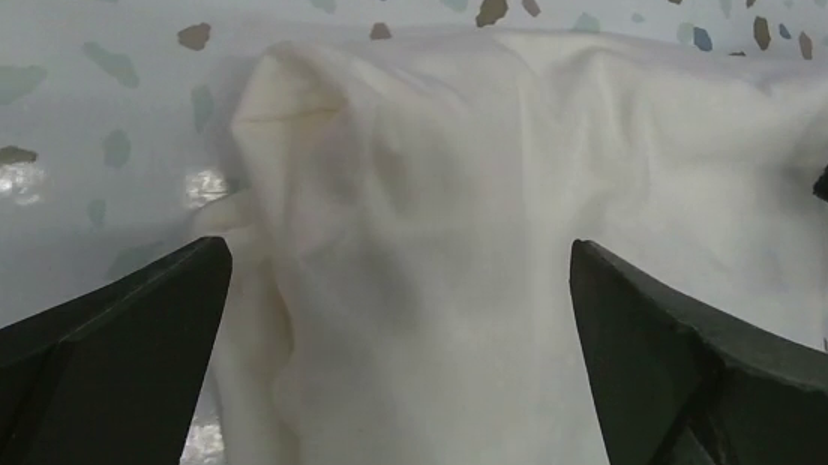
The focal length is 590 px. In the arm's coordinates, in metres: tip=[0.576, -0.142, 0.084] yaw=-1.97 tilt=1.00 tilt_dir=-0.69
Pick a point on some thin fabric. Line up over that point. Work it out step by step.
Thin fabric: at (401, 372)
Going straight down, the gripper lands at: (358, 246)
Error right in the picture ≈ 0.015 m
Error up in the picture ≈ -0.039 m
Picture right, in the arm's axes = (cos(yaw), sin(yaw)) = (cos(-1.97), sin(-1.97)) = (-0.389, -0.921)
Picture up, in the arm's axes = (-sin(yaw), cos(yaw)) = (0.921, -0.389)
Move = error right * picture right + error up * picture up = 0.015 * (-0.389, -0.921) + (-0.039) * (0.921, -0.389) = (-0.042, 0.001) m
Goal = tip + move = (0.576, -0.142) + (-0.042, 0.001) = (0.534, -0.141) m
Length of the move = sqrt((-0.042)^2 + 0.001^2) = 0.042 m
Lined up to begin with (within 0.02 m)? 0.042 >= 0.02, so no
